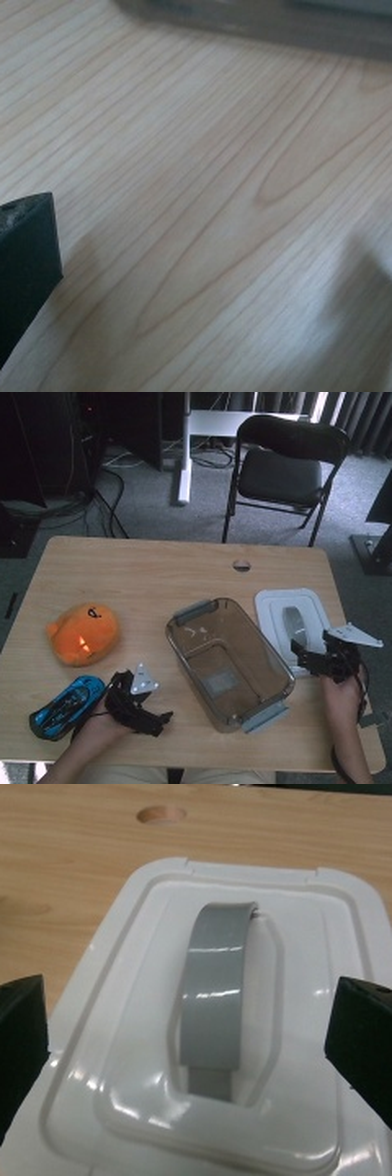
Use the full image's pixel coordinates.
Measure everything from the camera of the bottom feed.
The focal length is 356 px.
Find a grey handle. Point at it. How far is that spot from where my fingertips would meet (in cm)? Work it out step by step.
Where the fingertips would meet: at (178, 1006), depth ≈ 11.2 cm
Grey handle: at (217, 997), depth ≈ 14.4 cm
Forward = object depth - fingertip depth = 14.4 - 11.2 = 3.2 cm
Right of the fingertips ≈ 1.8 cm
Down from the fingertips ≈ -0.2 cm
Straight-line distance = √(forward² + right² + down²) = √(3.2² + 1.8² + (-0.2)²) = 3.7 cm
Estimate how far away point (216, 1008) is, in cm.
14.4
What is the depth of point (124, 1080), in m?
0.17
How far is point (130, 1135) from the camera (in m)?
0.15
